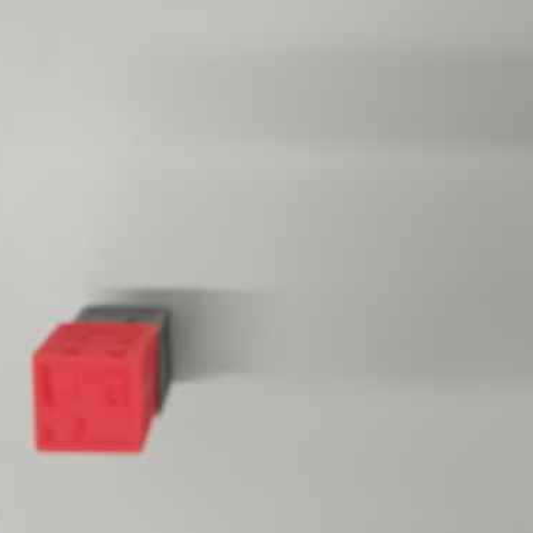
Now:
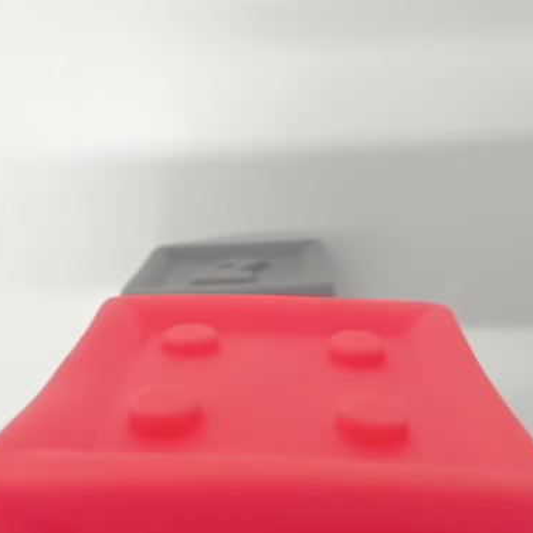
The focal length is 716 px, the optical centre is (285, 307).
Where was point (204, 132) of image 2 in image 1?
[110, 252]
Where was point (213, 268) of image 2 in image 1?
[109, 319]
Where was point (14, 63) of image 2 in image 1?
[19, 216]
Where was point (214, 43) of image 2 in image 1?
[116, 212]
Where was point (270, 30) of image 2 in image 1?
[143, 208]
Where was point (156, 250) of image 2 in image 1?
[85, 307]
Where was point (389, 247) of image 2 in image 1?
[202, 311]
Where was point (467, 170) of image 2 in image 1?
[239, 276]
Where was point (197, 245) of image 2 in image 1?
[106, 306]
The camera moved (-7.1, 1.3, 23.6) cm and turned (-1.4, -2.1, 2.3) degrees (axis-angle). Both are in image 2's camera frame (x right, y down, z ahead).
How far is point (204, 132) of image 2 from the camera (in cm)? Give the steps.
Same point in image 1: (110, 252)
Lens distortion: small
Corrected for the turn = (110, 252) rotated by (1.4, 2.1, -2.3) degrees = (135, 241)
Parallax in y = 241 − 132 = 109 px
Pixels from centre = 241 − 307 = -66 px
Depth = (focal length × move down − pixels from centre × move ahead) ÷ parallax = (716 × 1.3 − (-66) × 23.6) ÷ 109 = (930.8 − (-1557.6)) ÷ 109 = 2488.4 ÷ 109 = 22.8 cm
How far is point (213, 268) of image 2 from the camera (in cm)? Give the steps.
Same point in image 1: (109, 319)
Lens distortion: small
Corrected for the turn = (109, 319) rotated by (1.4, 2.1, -2.3) degrees = (137, 308)
Parallax in x = 137 − 213 = -76 px
Pixels from centre = 137 − 285 = -148 px
Depth = (focal length × move right − pixels from centre × move ahead) ÷ parallax = (716 × (-7.1) − (-148) × 23.6) ÷ (-76) = (-5083.6 − (-3492.8)) ÷ (-76) = -1590.8 ÷ (-76) = 20.9 cm
